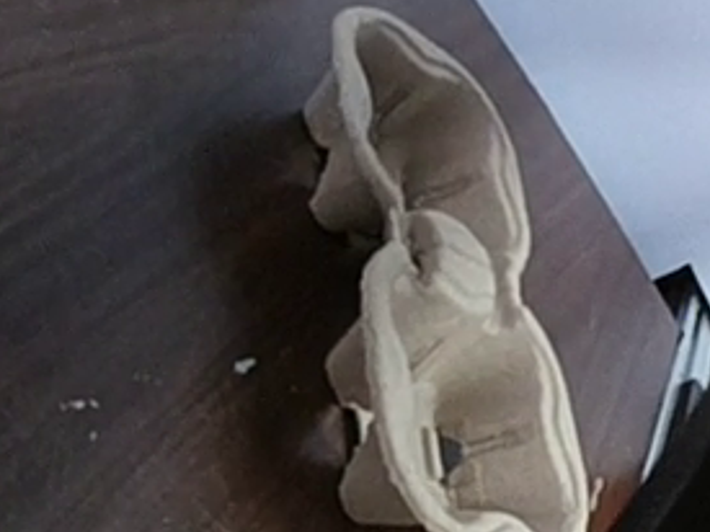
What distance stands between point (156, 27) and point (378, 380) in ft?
0.508

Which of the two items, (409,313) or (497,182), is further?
(497,182)

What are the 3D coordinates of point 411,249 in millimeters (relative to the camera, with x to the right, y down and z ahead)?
(19, -6, 291)

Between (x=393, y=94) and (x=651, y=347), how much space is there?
0.883 ft

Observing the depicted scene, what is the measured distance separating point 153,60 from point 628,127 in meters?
0.406

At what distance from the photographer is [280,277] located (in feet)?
0.950

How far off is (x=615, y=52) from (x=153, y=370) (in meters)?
0.451

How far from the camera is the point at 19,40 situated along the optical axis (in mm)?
247

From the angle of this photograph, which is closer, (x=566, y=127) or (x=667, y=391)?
(x=667, y=391)

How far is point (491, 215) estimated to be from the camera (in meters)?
0.342

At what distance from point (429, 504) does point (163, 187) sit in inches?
4.97

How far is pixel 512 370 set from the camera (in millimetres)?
310

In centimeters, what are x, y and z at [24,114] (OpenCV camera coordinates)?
(-9.5, -4.5, 23.7)

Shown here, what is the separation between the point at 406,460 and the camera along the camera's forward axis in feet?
0.733

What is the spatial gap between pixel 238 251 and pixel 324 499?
3.28 inches

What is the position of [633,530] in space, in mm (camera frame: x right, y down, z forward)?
(32, 30, 92)

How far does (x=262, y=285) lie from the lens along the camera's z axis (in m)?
0.281

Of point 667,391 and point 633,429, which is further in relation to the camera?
point 667,391

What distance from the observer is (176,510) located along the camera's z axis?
0.217 meters

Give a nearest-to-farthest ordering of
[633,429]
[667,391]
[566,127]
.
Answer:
[633,429] → [667,391] → [566,127]

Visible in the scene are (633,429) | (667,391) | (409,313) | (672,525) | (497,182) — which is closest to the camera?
(672,525)

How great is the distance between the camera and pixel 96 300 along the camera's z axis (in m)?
0.229

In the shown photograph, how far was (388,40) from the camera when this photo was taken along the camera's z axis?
1.086 ft
